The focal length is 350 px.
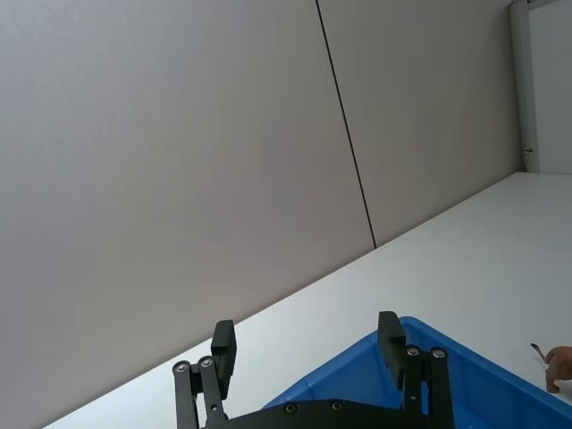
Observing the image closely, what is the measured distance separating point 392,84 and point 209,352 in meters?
0.527

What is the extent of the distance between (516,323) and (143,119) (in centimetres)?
51.5

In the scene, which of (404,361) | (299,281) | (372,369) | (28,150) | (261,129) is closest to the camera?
(404,361)

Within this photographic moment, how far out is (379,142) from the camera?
62.5cm

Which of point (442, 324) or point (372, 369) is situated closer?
point (372, 369)

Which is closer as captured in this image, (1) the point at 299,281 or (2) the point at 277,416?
(2) the point at 277,416

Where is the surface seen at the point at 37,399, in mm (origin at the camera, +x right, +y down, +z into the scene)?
(-312, 238, 436)

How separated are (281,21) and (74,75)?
292 mm

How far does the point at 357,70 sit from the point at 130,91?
14.05 inches

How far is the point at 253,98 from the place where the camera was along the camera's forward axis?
1.691ft

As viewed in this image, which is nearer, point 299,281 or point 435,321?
point 435,321

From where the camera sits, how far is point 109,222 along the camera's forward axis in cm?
44.7

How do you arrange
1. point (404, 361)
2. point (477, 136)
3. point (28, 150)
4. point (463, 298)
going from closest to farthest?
point (404, 361) → point (28, 150) → point (463, 298) → point (477, 136)

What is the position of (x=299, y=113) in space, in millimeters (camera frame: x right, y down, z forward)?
(19, -149, 551)

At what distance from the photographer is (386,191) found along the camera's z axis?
25.58 inches

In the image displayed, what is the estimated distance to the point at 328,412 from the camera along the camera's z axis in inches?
5.03

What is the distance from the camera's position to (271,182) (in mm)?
546

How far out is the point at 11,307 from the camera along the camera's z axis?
409 millimetres

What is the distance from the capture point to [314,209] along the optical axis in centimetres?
58.7

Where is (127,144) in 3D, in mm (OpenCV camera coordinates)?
(-205, -83, 448)

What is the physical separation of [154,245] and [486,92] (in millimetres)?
694

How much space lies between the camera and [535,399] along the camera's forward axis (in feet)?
0.787

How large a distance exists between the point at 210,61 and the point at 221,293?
335mm
